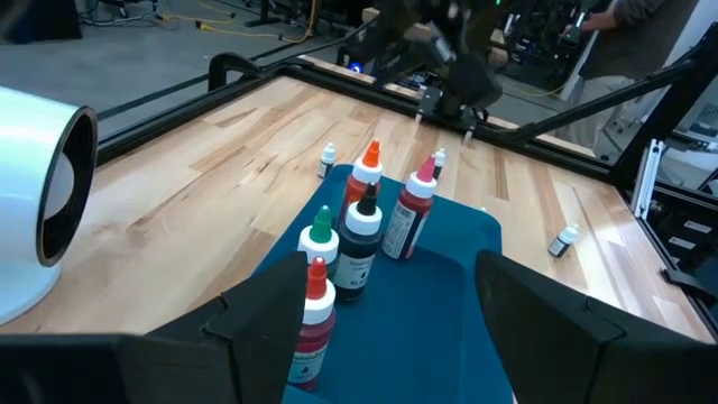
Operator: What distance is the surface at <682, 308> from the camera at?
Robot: Its depth is about 44.8 centimetres.
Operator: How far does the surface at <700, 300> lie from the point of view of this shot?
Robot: Somewhere near 47.2 centimetres.
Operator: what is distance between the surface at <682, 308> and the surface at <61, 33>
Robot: Straight line: 384.1 centimetres.
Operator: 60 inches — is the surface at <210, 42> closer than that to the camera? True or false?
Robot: False.
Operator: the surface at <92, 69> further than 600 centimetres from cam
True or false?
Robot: False.
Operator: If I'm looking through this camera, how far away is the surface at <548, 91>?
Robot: The depth is 380.3 centimetres.
